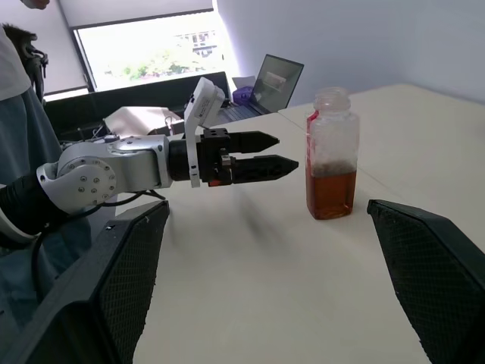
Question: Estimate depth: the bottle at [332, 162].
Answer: Roughly 33.3 centimeters from the viewpoint.

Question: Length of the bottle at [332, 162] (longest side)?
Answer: 15.7 centimeters end to end.

